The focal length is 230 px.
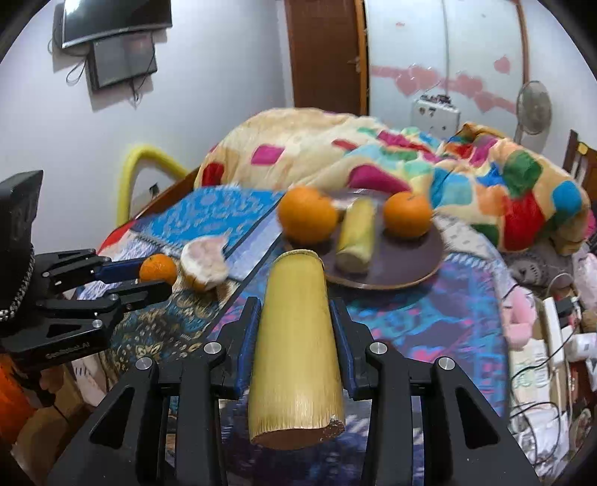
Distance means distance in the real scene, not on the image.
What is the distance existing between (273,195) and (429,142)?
2.716 feet

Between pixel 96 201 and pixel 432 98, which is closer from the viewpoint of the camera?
pixel 96 201

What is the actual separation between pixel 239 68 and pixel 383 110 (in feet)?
4.282

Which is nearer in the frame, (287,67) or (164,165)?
(164,165)

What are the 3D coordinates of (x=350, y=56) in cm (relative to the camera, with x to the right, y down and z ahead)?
(56.6, -200.4, 184.8)

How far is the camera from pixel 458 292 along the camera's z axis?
19.7 cm

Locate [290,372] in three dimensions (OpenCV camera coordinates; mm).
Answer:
(-3, 45, 72)

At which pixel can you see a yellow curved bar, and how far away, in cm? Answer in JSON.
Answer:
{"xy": [145, 153], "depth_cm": 101.7}

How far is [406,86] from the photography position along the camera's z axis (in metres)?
1.456

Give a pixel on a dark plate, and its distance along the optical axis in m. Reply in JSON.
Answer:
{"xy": [412, 262], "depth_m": 0.227}

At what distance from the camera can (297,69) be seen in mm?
2160

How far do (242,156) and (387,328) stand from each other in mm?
655

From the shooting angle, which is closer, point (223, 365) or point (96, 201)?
point (223, 365)

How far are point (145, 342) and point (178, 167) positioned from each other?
1401 mm

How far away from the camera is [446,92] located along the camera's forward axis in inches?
51.62

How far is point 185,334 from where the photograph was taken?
18.3 centimetres

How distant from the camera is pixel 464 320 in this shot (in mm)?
172

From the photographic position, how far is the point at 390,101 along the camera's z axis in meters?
1.601

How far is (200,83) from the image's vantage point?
1.252 m
